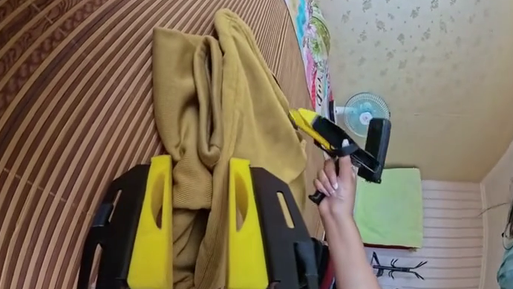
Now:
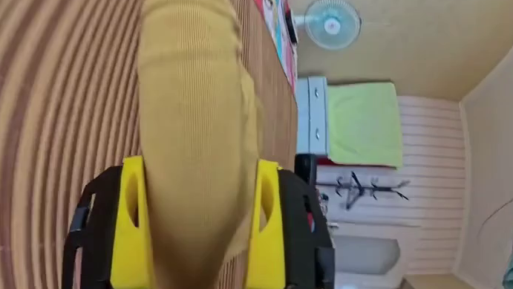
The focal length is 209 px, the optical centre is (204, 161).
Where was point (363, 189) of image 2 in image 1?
[382, 268]
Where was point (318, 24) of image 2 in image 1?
[355, 115]
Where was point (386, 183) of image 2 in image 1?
[405, 263]
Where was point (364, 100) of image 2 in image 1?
[390, 184]
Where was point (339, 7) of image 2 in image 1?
[373, 101]
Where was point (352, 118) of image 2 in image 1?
[378, 201]
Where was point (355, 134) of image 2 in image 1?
[379, 216]
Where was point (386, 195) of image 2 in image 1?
[404, 275]
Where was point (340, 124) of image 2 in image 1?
[366, 206]
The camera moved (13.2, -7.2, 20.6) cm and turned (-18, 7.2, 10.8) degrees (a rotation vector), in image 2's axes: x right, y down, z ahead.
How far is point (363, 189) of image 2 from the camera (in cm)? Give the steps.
In image 1: (382, 268)
Lens distortion: too large to triangulate
Estimated depth ~ 193.5 cm
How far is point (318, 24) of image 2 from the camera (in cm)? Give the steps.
In image 1: (355, 115)
Lens distortion: too large to triangulate
Estimated depth ~ 104.4 cm
